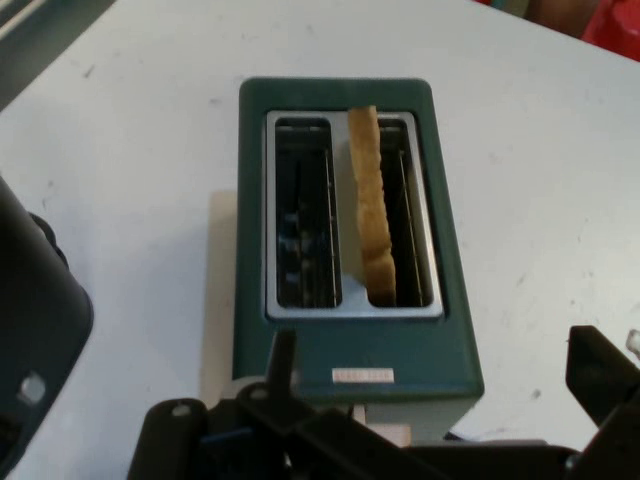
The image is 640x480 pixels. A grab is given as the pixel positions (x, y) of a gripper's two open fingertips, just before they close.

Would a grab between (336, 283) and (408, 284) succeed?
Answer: No

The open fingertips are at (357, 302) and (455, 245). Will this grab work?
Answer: No

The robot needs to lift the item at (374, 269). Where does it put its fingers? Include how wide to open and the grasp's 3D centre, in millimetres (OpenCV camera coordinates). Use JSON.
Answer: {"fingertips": [[327, 198], [395, 192]], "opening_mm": 37, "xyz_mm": [22, -24, 325]}

